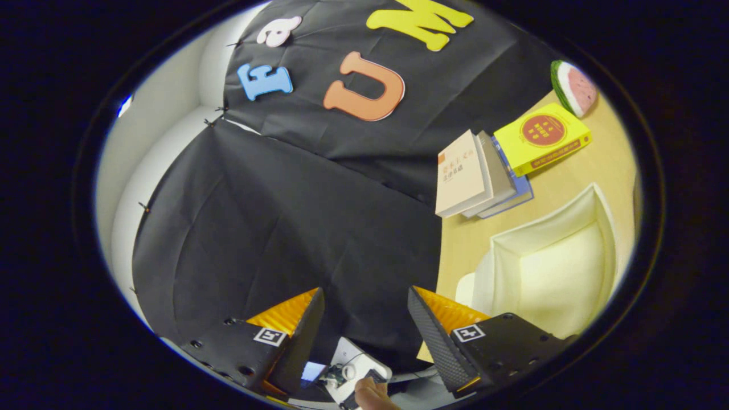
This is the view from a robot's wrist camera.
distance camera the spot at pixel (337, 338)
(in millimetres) The distance from the camera to the spot at pixel (337, 338) is 698 millimetres.
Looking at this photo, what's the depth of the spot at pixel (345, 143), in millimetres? The estimated depth of the spot at pixel (345, 143) from the camera is 882 millimetres.
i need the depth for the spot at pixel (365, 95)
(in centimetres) The spot at pixel (365, 95) lies at roughly 63.5 centimetres from the camera.
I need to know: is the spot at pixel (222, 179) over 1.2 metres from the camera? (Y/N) N
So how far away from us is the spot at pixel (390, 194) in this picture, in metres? The z-distance from the camera to the spot at pixel (390, 194) is 1.017 metres.
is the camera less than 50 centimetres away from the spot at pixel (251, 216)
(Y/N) N
